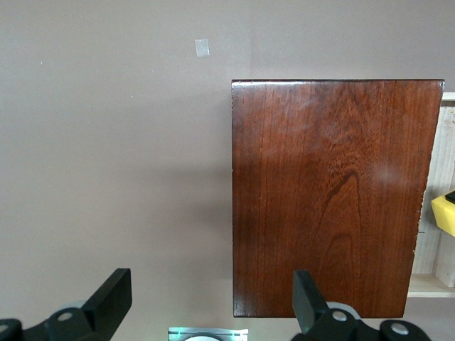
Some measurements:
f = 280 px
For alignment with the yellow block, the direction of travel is right.
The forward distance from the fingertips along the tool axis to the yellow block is 244mm.
